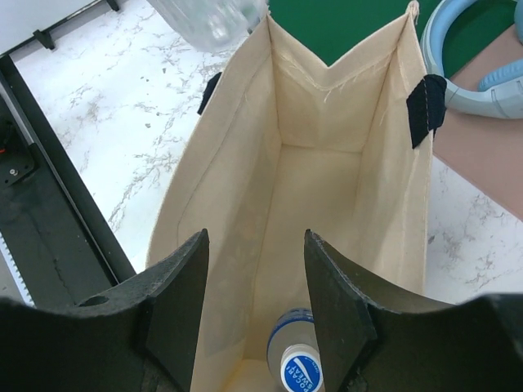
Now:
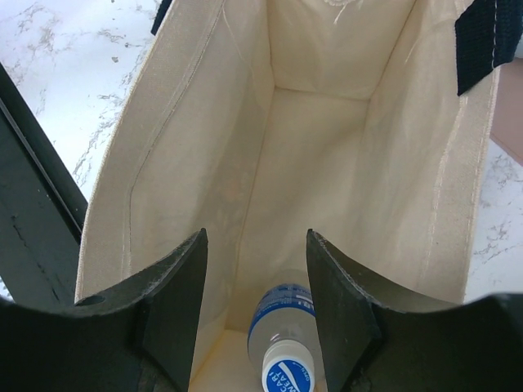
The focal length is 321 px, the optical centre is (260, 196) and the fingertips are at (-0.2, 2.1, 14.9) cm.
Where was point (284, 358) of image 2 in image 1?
[297, 354]
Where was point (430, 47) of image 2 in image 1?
[394, 115]
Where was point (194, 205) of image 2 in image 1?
[221, 237]
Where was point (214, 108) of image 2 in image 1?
[237, 162]
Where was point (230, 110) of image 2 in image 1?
[248, 164]
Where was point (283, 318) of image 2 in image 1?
[296, 329]
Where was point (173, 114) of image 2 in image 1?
[210, 167]
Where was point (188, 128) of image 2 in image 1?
[219, 177]
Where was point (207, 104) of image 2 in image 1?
[232, 159]
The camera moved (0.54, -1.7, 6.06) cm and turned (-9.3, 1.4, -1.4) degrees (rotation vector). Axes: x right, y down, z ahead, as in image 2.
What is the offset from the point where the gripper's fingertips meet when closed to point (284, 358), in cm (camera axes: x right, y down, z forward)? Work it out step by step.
In image 1: (297, 354)
Lens distortion: small
With the camera's turn undone = (297, 354) rotated by (9.3, -1.4, 1.4) degrees = (284, 294)
Shift in y = 294 - 358 = -64 px
Pixels from centre = 294 - 196 = 98 px
Depth = (focal length · move down - pixels from centre · move ahead) / shift = (321 · (-1.7) - 98 · 6.06) / (-64) = (-545.7 - 593.88) / (-64) = -1139.58 / (-64) = 17.8 cm
Right of the camera = (x - centre x) · depth / focal length = (284 - 260) · 17.8 / 321 = 1.3 cm
Down from the camera = (y - centre y) · depth / focal length = (358 - 196) · 17.8 / 321 = 9.0 cm
From the fingertips = (right, down, depth) - fingertips = (1.3, 9.0, 17.8) - (-0.2, 2.1, 14.9) = (1.5, 6.9, 2.9) cm
Between the fingers? no
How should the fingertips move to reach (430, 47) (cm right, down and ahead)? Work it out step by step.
In image 1: (394, 115)
Lens distortion: small
With the camera's turn undone = (394, 115) rotated by (9.3, -1.4, 1.4) degrees = (395, 61)
Shift in x = 395 - 430 = -35 px
Pixels from centre = 395 - 260 = 135 px
Depth = (focal length · move right - pixels from centre · move ahead) / shift = (321 · 0.54 - 135 · 6.06) / (-35) = (173.34 - 818.1) / (-35) = -644.76 / (-35) = 18.4 cm
Right of the camera ≈ 9.9 cm
Down from the camera ≈ -8.7 cm
From the fingertips = (right, down, depth) - fingertips = (9.9, -8.7, 18.4) - (-0.2, 2.1, 14.9) = (10.1, -10.8, 3.5) cm
Between the fingers? no
